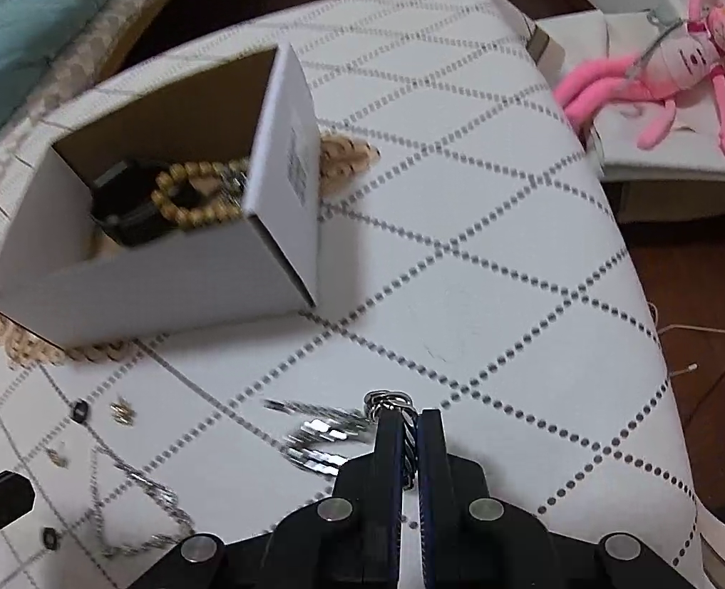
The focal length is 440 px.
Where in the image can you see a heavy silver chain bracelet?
(327,436)

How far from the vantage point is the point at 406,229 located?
0.21 m

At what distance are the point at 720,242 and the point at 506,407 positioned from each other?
0.74 meters

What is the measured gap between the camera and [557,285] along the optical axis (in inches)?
7.07

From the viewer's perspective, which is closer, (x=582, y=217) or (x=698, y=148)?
(x=582, y=217)

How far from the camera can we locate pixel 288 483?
16.7 centimetres

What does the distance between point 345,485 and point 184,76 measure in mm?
223

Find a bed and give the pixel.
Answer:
[21, 40]

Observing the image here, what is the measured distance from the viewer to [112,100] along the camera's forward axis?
374mm

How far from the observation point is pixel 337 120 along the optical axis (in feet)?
0.86

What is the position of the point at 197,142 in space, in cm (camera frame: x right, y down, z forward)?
(-10.3, -9.3, 24.7)

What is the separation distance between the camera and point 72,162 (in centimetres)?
24.3

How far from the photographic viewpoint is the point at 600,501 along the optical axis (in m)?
0.14

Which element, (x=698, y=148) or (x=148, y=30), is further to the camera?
(x=148, y=30)

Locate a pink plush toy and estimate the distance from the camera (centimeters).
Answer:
[691,61], 46.4 centimeters

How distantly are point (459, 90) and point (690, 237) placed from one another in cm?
62.6

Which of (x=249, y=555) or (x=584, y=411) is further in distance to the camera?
(x=584, y=411)

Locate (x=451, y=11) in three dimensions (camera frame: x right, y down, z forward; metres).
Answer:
(0.068, -0.239, 0.309)

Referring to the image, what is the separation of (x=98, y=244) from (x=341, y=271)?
18.2 centimetres

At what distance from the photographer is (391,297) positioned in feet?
0.64
